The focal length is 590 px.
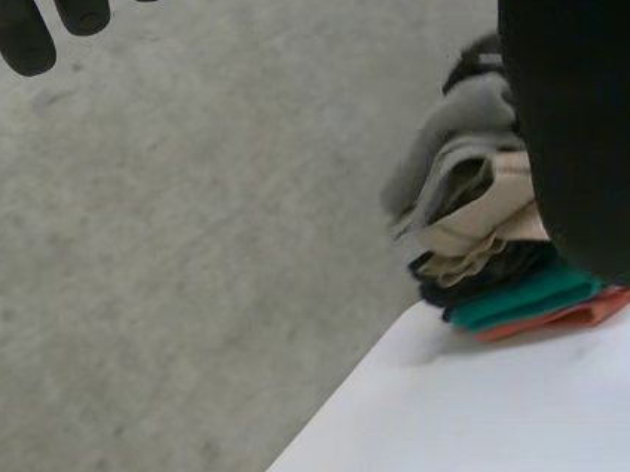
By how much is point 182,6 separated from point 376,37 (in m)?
0.445

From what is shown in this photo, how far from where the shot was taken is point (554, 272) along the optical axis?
1.939ft

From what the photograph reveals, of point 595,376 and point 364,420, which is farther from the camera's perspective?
point 364,420

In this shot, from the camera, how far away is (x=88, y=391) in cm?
66.9

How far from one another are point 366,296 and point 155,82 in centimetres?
47.9

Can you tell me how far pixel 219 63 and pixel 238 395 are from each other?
0.523 metres

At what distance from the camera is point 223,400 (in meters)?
0.771

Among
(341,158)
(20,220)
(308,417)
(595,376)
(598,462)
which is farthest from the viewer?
(341,158)

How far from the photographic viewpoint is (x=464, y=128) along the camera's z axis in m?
0.587

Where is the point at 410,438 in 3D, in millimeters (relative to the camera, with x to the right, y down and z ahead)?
(98, 210, 628)

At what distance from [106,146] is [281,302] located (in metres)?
0.338

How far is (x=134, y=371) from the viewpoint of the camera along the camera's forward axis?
0.709 m

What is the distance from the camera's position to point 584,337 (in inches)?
23.74

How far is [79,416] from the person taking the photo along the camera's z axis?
656 millimetres

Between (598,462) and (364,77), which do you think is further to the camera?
(364,77)

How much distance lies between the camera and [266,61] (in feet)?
3.272

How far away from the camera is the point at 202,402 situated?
0.752m

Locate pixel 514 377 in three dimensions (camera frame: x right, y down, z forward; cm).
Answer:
(19.8, 14.1, 61.2)

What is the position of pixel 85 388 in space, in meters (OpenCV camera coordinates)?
(-0.268, 0.178, 0.668)

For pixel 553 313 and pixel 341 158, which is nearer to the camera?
pixel 553 313

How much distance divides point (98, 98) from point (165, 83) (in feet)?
0.371

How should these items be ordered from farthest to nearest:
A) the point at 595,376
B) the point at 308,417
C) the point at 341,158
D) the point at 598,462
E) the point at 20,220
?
the point at 341,158, the point at 308,417, the point at 20,220, the point at 595,376, the point at 598,462

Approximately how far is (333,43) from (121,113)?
485 mm
